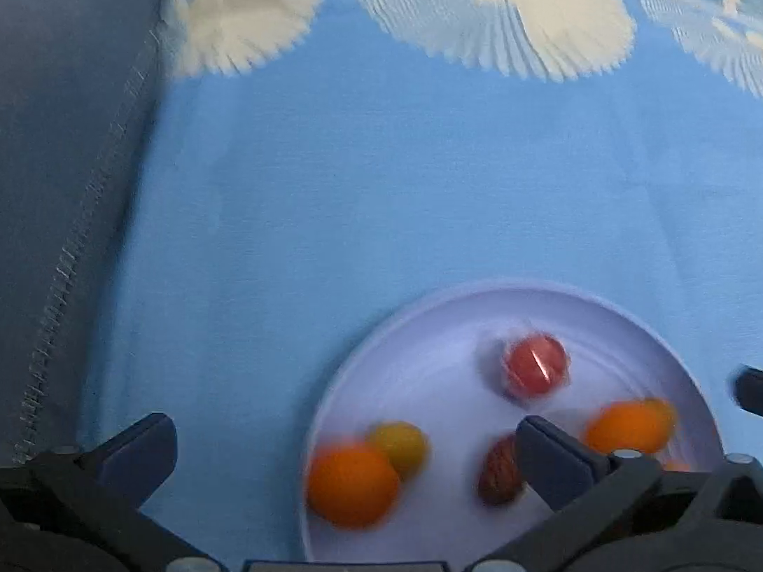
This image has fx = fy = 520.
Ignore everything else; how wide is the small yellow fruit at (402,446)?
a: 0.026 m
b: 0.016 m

a: 0.026 m

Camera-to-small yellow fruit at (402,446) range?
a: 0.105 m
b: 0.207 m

b: 0.207 m

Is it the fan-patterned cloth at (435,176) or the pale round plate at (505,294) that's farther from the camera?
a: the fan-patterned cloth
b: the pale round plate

a: the fan-patterned cloth

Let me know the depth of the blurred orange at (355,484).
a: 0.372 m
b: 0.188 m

b: 0.188 m

